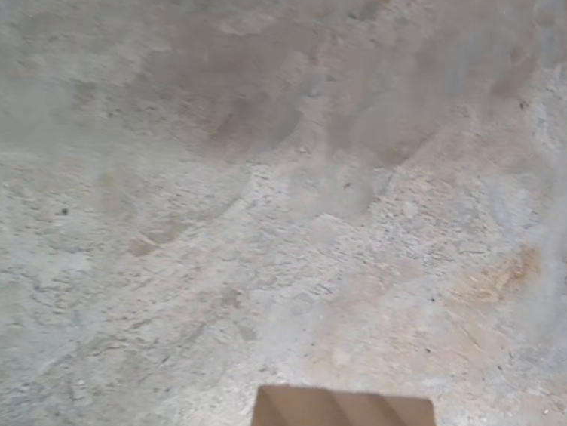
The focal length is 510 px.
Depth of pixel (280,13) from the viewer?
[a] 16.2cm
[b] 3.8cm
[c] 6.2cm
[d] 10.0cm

a

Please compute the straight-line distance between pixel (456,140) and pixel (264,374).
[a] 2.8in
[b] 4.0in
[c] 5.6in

b

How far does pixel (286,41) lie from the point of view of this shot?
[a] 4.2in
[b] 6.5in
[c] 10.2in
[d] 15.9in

b

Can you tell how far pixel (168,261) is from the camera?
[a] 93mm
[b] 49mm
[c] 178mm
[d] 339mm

c

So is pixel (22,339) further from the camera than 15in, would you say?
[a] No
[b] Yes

a

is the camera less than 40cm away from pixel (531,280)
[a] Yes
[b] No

a

